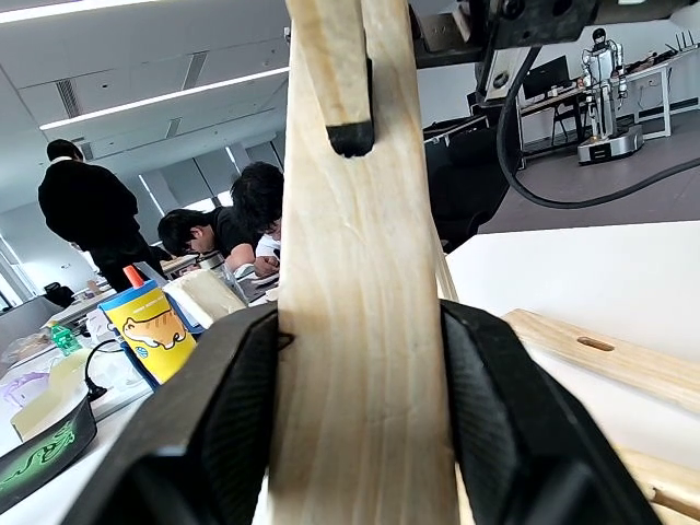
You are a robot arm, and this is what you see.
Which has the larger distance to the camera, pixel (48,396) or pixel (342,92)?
pixel (48,396)

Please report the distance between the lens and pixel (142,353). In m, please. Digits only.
0.539

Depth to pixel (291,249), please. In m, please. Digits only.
0.086

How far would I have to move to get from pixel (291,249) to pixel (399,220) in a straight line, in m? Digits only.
0.029

